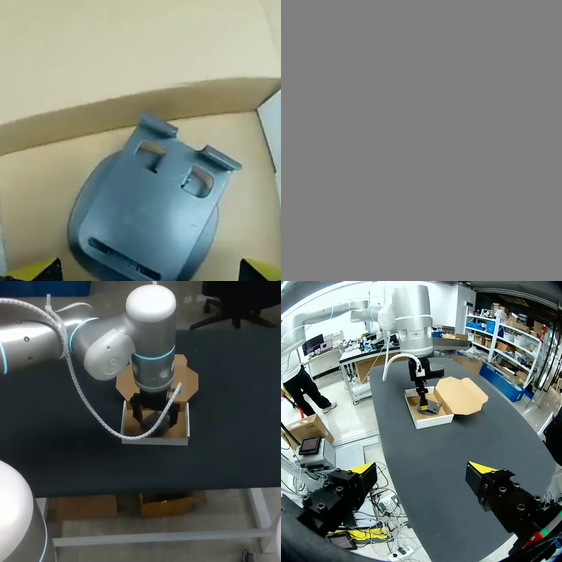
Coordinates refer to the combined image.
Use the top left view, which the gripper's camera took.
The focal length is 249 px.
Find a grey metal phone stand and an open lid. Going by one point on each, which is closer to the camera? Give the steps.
Grey metal phone stand: at (146, 214), depth ≈ 13.4 cm
Open lid: at (105, 6), depth ≈ 10.9 cm
Comparison: 10.9 < 13.4
Closer to the camera: open lid
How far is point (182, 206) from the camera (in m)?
0.135
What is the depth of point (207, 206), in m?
0.136
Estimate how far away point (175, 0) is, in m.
0.111
